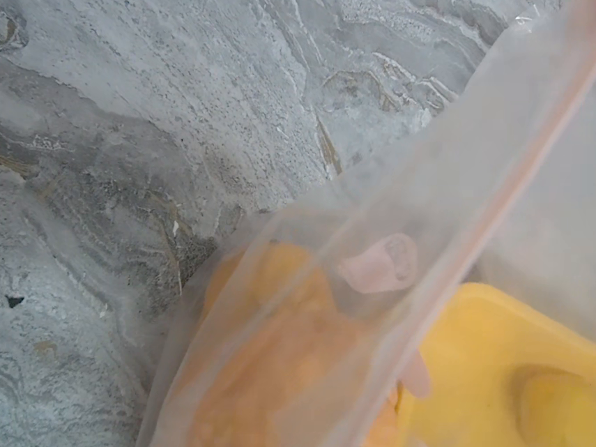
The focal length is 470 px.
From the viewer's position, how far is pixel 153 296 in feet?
0.777

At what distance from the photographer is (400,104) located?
1.114 feet

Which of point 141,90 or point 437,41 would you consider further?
point 437,41

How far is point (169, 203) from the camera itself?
0.810 ft

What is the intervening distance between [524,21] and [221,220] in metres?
0.343

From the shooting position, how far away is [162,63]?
25.5cm

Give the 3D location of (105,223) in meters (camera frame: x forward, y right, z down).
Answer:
(0.230, -0.095, 0.000)

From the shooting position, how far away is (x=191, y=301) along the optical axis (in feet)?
0.806

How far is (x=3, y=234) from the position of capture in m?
0.208

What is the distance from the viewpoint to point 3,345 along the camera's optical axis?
203 mm

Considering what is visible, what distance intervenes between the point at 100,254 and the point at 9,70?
0.091 metres

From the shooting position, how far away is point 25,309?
0.208 meters

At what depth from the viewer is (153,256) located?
9.41 inches

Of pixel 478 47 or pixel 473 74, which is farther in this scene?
pixel 478 47

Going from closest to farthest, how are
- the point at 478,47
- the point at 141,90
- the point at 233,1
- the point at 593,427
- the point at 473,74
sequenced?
1. the point at 141,90
2. the point at 233,1
3. the point at 593,427
4. the point at 473,74
5. the point at 478,47

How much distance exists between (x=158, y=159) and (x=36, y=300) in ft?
0.282

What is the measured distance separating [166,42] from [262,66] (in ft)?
0.192

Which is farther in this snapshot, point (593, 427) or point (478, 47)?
point (478, 47)

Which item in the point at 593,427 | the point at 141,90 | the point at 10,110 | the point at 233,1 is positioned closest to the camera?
the point at 10,110

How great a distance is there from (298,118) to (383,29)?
0.348 ft

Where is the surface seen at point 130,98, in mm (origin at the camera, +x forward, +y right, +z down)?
(244, -89, -62)

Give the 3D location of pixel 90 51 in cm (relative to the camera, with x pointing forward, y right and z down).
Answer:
(23.7, -10.6, -8.3)

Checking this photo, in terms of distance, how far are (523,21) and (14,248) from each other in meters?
0.432
